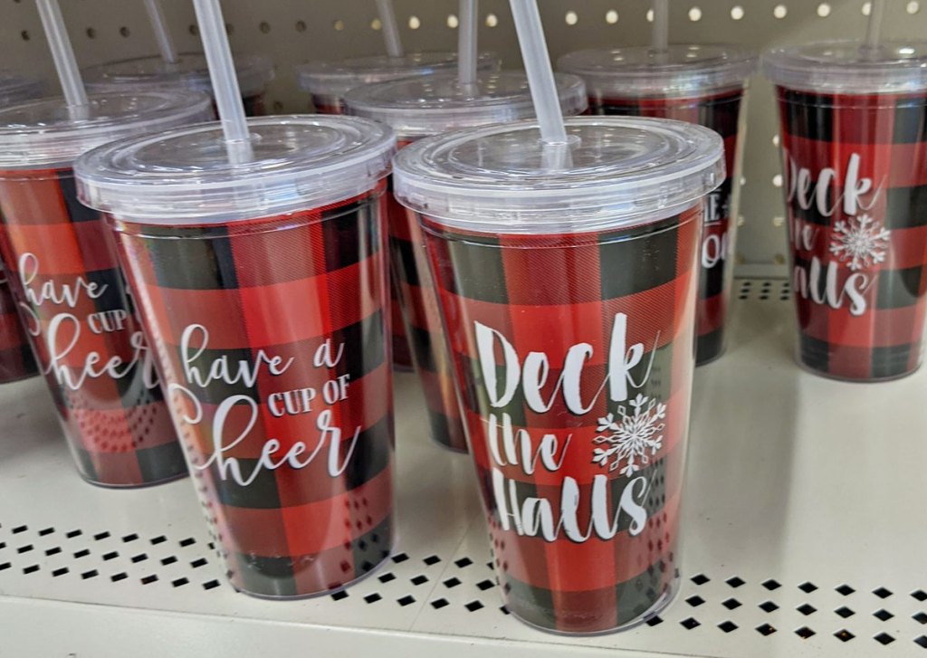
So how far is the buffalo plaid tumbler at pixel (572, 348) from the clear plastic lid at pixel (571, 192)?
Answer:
4.8 cm
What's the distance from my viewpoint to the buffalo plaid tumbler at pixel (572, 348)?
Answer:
45.1 cm
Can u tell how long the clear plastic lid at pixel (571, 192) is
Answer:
10.1 cm
